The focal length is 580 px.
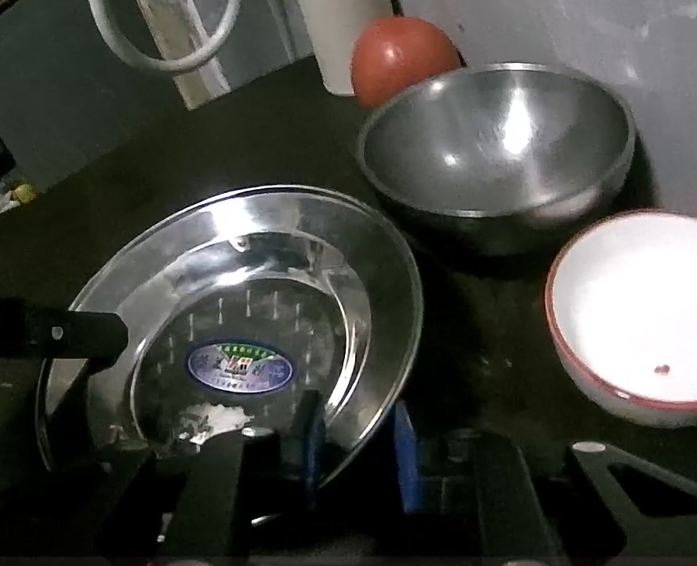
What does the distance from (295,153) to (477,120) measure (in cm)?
14.0

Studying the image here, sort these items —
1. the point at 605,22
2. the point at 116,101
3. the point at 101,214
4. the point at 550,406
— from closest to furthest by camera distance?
1. the point at 550,406
2. the point at 605,22
3. the point at 101,214
4. the point at 116,101

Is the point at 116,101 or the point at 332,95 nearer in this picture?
the point at 332,95

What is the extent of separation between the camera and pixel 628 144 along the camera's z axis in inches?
8.27

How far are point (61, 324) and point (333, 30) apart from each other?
29.1cm

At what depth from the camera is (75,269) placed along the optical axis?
0.355m

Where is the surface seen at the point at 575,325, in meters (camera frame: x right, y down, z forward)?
(0.078, 0.015, 0.187)

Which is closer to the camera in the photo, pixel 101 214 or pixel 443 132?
pixel 443 132

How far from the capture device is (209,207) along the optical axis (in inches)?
9.27

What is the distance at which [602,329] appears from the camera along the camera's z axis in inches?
7.50

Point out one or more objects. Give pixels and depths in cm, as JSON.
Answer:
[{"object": "steel bowl", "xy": [498, 151], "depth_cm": 27.4}]

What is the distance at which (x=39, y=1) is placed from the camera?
0.816 m

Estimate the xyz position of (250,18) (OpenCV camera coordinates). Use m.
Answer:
(-0.127, -0.335, 0.670)

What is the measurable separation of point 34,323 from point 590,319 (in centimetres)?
18.7

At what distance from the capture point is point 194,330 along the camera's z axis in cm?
22.0

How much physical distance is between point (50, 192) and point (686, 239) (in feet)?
1.549

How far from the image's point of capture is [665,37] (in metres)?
0.193

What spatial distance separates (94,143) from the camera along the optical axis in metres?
1.028
